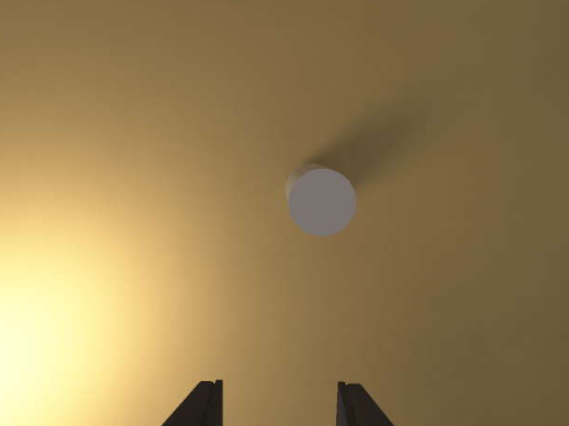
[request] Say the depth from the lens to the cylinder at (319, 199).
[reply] 7.1 inches
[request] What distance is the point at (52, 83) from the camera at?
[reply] 8.9 inches
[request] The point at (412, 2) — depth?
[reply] 8.7 inches
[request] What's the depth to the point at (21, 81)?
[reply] 8.9 inches
